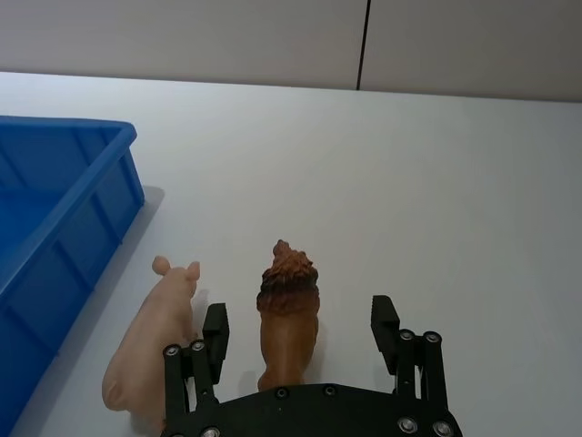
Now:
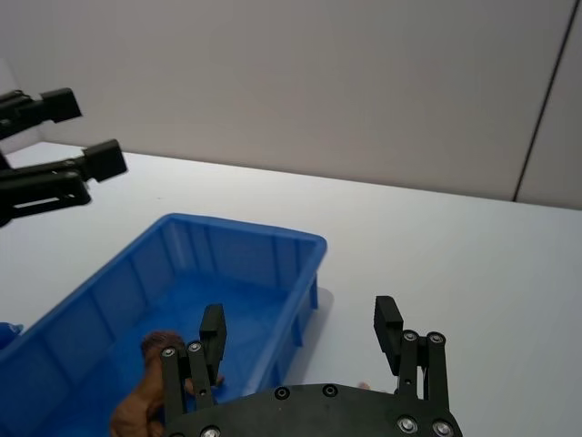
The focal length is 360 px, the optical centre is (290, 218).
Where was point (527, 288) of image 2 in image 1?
[356, 164]
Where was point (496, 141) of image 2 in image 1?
[333, 27]
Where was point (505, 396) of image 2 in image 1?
[321, 257]
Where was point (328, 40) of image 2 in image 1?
out of view
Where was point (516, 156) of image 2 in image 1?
[353, 42]
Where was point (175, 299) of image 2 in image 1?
out of view
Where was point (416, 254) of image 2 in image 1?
[256, 145]
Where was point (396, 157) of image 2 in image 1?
[239, 52]
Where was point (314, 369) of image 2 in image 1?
[133, 266]
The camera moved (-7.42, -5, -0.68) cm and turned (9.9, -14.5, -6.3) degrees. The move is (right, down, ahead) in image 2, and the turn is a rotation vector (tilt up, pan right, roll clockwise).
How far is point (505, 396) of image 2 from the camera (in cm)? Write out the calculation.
Same point in image 1: (321, 257)
Lens distortion: small
Corrected for the turn = (321, 257) rotated by (-9.9, 14.5, 6.3) degrees = (411, 335)
Disparity in x = 411 − 505 = -94 px
Pixels from centre = 411 − 290 = 121 px
Depth = (focal length × move right − pixels from centre × move ahead) / disparity = (360 × (-7.42) − 121 × (-0.68)) / (-94) = (-2671.2 − (-82.28)) / (-94) = -2588.92 / (-94) = 27.5 cm
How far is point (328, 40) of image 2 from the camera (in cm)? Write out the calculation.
Same point in image 1: out of view, so can't triangulate
Estimated depth ≈ 46.4 cm
